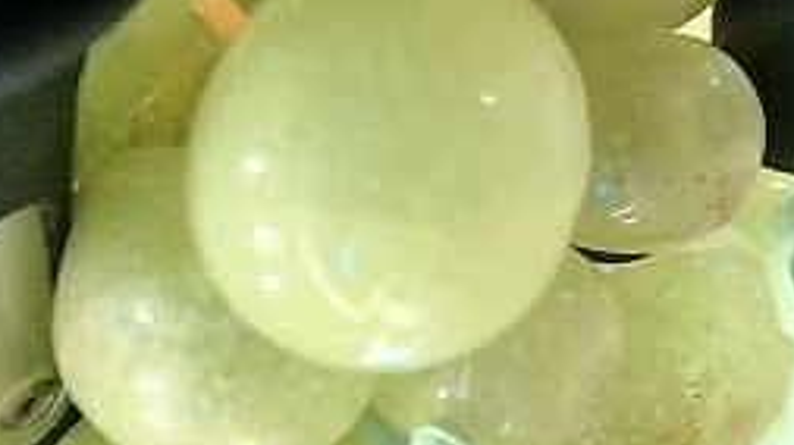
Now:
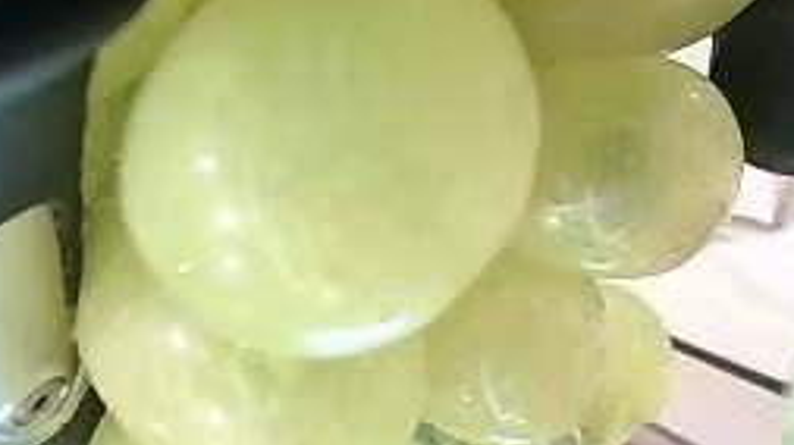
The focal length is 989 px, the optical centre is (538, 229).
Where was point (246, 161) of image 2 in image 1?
moved
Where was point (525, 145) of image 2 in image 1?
moved
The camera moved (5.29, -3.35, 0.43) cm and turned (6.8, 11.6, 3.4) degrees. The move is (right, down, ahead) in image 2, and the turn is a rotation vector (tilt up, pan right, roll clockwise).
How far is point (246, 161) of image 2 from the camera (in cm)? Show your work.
In image 1: it moved, so can't triangulate
Depth by eye ≈ 6.8 cm
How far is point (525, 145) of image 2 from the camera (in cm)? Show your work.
In image 1: it moved, so can't triangulate
Depth by eye ≈ 7.9 cm
